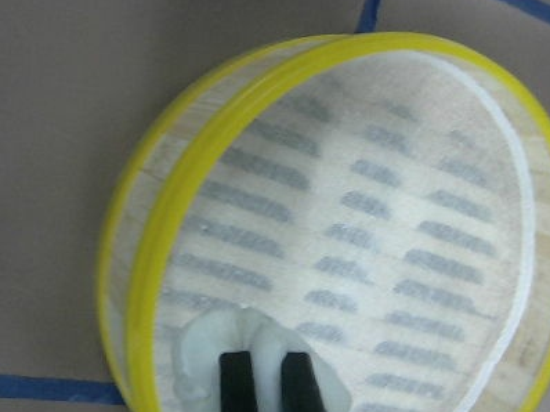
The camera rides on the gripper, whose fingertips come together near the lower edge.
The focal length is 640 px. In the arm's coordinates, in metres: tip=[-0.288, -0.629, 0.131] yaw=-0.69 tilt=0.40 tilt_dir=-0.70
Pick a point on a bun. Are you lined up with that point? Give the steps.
Bun: at (214, 343)
Spot straight below the gripper: (124, 266)
Gap right in the picture ≈ -0.008 m, ignoring height (the point only appears right of the landing spot because of the viewpoint)
Gap up in the picture ≈ 0.009 m, ignoring height (the point only appears below the landing spot because of the viewpoint)
Picture right, in the arm's axes = (cos(yaw), sin(yaw)) = (cos(-0.69), sin(-0.69)) = (0.771, -0.637)
Picture up, in the arm's axes = (-sin(yaw), cos(yaw)) = (0.637, 0.771)
Move = gap right × picture right + gap up × picture up = -0.008 × (0.771, -0.637) + 0.009 × (0.637, 0.771) = (0.000, 0.012) m
Goal = tip + move = (-0.288, -0.629) + (0.000, 0.012) = (-0.288, -0.617) m
Distance to move = √(0.000² + 0.012²) = 0.012 m
Lined up (within 0.02 m)? 0.012 < 0.02, so yes
